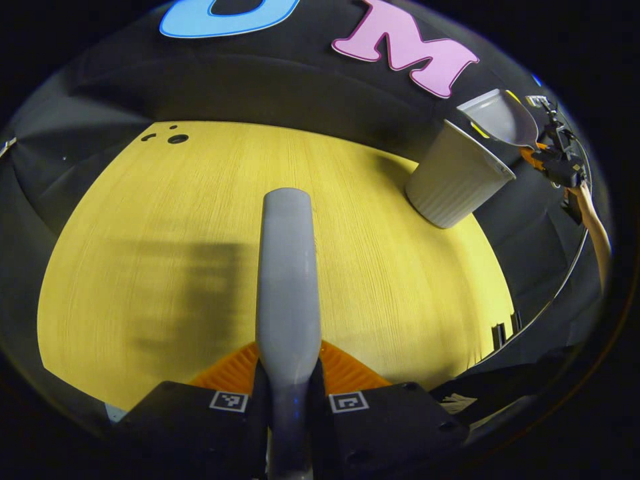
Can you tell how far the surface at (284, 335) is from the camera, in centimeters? 9.3 cm
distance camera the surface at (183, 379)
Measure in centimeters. 13.0 cm
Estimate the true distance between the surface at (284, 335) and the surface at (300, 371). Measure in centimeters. 2.4 cm
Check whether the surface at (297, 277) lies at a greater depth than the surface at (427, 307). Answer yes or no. no
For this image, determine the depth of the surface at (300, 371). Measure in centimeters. 8.6 cm
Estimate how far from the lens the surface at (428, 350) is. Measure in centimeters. 22.3 cm
